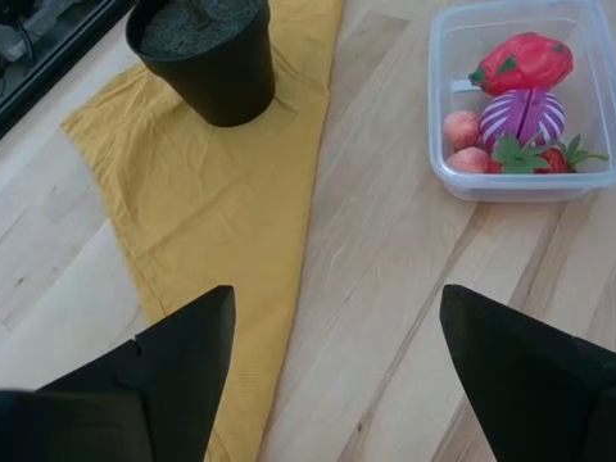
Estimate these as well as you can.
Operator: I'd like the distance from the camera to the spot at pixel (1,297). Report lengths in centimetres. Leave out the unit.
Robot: 36.0
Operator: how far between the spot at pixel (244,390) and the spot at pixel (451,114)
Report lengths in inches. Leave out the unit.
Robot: 9.9
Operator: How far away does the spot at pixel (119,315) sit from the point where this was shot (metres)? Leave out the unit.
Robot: 0.328
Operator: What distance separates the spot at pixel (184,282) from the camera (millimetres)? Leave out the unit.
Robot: 325
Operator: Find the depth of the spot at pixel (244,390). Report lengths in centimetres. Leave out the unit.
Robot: 26.9
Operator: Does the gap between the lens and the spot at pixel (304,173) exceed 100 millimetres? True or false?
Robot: True
